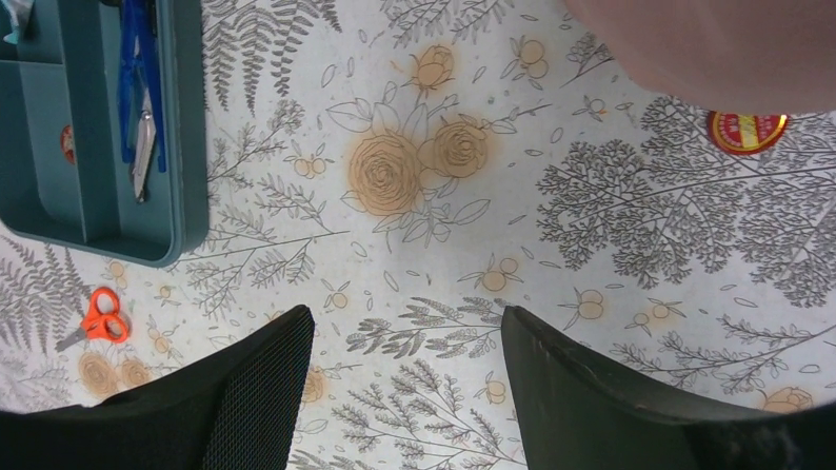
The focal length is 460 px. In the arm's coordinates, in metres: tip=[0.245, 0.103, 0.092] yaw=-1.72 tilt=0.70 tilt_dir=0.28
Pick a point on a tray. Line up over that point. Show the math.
Tray: at (43, 81)
Spot straight below the gripper: (468, 252)
Offset right in the image: about -0.278 m
Offset up in the image: about 0.097 m
Image right, in the arm's axes = (cos(yaw), sin(yaw)) = (cos(-1.72), sin(-1.72)) = (-0.149, -0.989)
Image up, in the arm's axes = (-sin(yaw), cos(yaw)) = (0.989, -0.149)
Move = offset right * image right + offset up * image up = -0.278 * (-0.149, -0.989) + 0.097 * (0.989, -0.149) = (0.137, 0.260) m
New position = tip + move = (0.245, 0.103) + (0.137, 0.260) = (0.382, 0.363) m
Length of the move = sqrt(0.137^2 + 0.260^2) = 0.294 m
Already lined up (within 0.02 m)? 0.294 >= 0.02, so no
